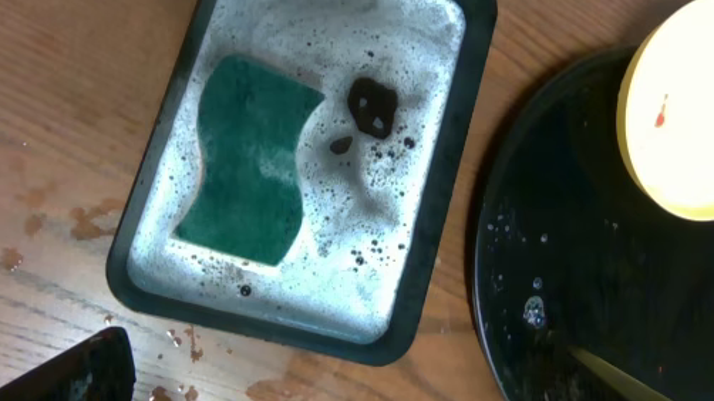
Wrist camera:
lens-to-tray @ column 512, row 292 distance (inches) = 14.1
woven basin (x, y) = Not in this picture.
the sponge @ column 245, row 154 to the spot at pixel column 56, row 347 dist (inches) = 6.3
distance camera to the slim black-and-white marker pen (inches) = Not in the image.
